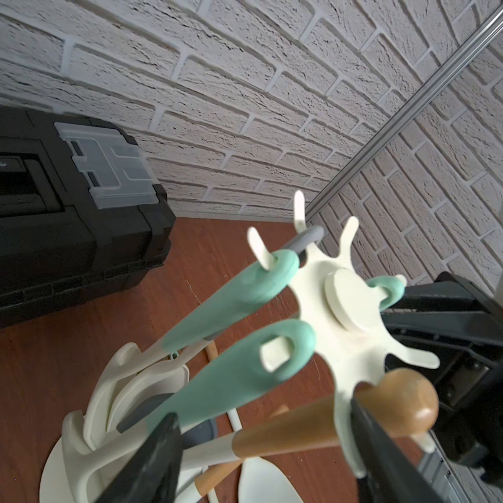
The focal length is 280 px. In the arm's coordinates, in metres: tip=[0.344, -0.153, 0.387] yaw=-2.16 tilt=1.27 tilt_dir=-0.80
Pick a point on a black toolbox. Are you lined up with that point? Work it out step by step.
Black toolbox: pixel (24, 215)
Where the gripper would land if it went straight down: (85, 501)
Error right in the image ~ -0.162 m
Error up in the image ~ 0.199 m
Image right, in the arm's axes = (cos(yaw), sin(yaw)) = (cos(-2.16), sin(-2.16)) = (-0.556, -0.831)
Image up, in the arm's axes = (-sin(yaw), cos(yaw)) = (0.831, -0.556)
Move = error right * image right + error up * image up = -0.162 * (-0.556, -0.831) + 0.199 * (0.831, -0.556) = (0.255, 0.024) m
Goal = tip + move = (0.344, -0.153) + (0.255, 0.024) = (0.599, -0.129) m
Length of the move = sqrt(0.255**2 + 0.024**2) = 0.256 m
Lined up (within 0.02 m)? 0.256 >= 0.02, so no
